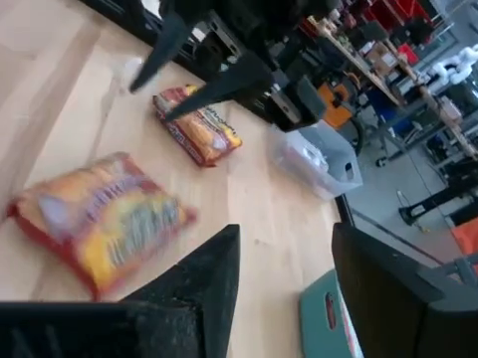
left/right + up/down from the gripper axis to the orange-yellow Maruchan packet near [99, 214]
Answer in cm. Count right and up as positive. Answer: (-14.7, -7.1)
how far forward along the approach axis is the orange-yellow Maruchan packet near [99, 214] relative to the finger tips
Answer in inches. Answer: 6.2
